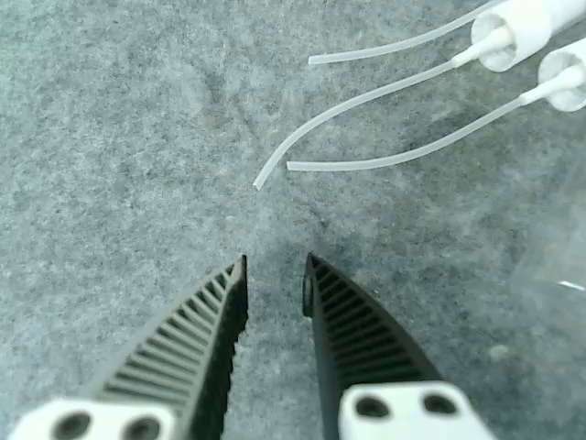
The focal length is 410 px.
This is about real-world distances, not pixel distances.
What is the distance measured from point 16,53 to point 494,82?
193mm

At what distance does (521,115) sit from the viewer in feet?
0.493

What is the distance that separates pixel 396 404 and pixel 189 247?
0.098 metres

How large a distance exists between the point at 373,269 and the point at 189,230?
0.068 meters

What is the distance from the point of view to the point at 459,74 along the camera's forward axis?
15.5 cm

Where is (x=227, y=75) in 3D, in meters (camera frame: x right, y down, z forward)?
(-0.025, -0.058, 0.162)

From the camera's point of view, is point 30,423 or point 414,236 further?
point 414,236

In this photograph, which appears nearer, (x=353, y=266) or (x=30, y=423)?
(x=30, y=423)

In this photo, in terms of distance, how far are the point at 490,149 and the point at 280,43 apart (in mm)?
89

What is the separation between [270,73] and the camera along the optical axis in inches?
6.34

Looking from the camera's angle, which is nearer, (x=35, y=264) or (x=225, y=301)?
(x=225, y=301)

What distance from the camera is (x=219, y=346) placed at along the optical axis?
0.097m

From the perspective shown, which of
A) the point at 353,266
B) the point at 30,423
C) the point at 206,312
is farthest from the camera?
the point at 353,266

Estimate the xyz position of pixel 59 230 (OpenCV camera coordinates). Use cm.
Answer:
(-8.8, 0.3, 15.7)

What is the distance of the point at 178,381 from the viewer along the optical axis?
0.277 feet

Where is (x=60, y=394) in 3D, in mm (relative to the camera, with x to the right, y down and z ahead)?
(-81, 60, 145)

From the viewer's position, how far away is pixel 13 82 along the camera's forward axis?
170mm

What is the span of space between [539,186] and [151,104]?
0.147m

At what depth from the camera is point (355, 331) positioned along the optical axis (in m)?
0.098

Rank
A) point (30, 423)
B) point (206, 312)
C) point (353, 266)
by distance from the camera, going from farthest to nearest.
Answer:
point (353, 266), point (206, 312), point (30, 423)

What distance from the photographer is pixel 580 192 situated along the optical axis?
0.144m

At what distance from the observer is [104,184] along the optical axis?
0.159 m

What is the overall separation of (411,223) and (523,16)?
0.262ft
